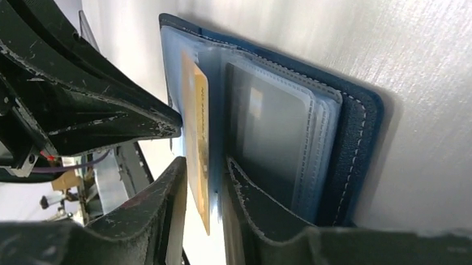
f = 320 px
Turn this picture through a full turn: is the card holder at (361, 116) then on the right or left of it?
Right.

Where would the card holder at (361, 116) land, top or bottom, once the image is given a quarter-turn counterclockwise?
Top.

